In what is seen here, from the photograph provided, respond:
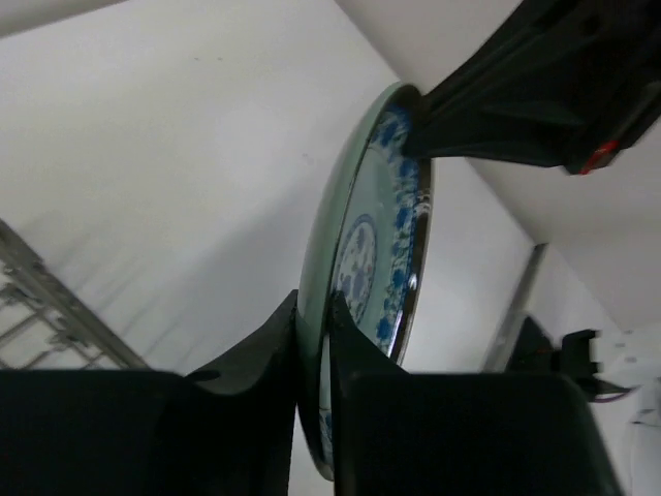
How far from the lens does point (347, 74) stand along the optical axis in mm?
659

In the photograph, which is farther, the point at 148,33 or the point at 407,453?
the point at 148,33

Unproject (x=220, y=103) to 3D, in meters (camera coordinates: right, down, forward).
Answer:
(-0.141, -0.189, 0.518)

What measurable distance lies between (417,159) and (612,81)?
0.277 feet

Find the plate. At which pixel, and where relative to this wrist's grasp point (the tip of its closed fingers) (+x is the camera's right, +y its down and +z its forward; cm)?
[363,253], offset (2.2, -1.6, 4.5)

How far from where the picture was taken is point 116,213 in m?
0.414

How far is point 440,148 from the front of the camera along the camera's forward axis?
0.183m

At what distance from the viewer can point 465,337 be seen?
24.18 inches

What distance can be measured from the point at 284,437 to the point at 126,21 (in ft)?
1.854

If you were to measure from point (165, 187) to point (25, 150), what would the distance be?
0.130 m

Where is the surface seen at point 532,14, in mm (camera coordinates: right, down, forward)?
(81, -95, 161)

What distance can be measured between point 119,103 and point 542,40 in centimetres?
44.1

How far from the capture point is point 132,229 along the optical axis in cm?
41.7

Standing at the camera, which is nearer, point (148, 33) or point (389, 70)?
point (148, 33)

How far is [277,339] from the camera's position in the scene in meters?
0.097

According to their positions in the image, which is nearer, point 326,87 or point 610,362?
point 610,362

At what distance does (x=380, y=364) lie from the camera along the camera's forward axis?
82mm

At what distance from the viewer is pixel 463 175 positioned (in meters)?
0.738
